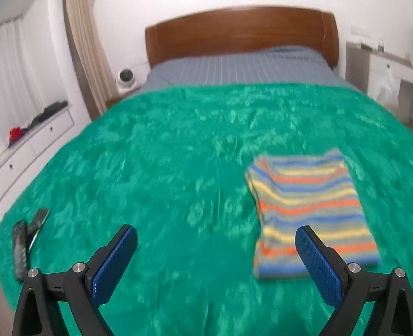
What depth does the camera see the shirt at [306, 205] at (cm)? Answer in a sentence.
The image puts the shirt at [306, 205] at a depth of 26.6 cm.
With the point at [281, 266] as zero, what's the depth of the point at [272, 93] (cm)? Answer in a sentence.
Along the viewing axis, the point at [272, 93] lies beyond the point at [281, 266] by 57.4 cm.
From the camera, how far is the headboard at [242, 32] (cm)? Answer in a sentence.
The distance from the camera to the headboard at [242, 32] is 134.9 cm.
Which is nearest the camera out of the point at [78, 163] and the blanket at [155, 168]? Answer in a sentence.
Weighing the point at [78, 163] against the blanket at [155, 168] for camera distance, the nearer is the blanket at [155, 168].
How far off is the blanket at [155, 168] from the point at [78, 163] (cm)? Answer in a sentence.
Measured in 3D, the distance from the point at [78, 163] to the blanket at [155, 168] is 32.9 cm.
